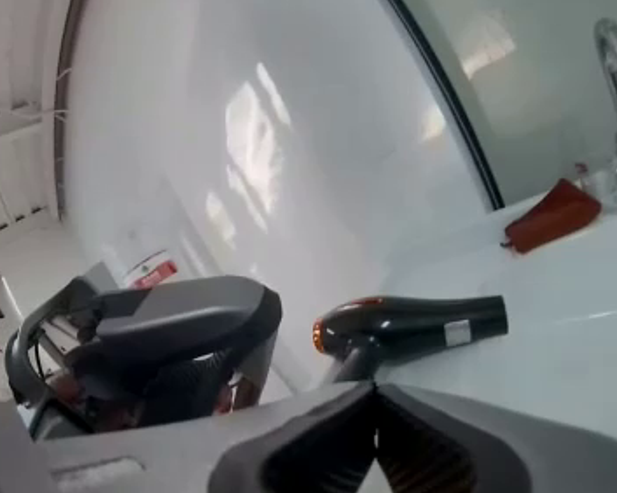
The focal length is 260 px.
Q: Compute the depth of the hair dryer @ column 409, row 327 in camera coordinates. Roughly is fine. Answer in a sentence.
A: It's 28 cm away.
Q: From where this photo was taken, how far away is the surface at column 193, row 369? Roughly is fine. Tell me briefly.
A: Roughly 11 cm from the viewpoint.
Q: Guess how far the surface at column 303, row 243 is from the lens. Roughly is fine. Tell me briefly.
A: 78 cm or so.
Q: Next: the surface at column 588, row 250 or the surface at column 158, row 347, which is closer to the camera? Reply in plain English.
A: The surface at column 158, row 347, by the look of it.
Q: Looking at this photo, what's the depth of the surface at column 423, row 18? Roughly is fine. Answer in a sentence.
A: That's 49 cm.
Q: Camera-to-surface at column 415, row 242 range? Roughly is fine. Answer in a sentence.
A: It's roughly 57 cm from the lens.
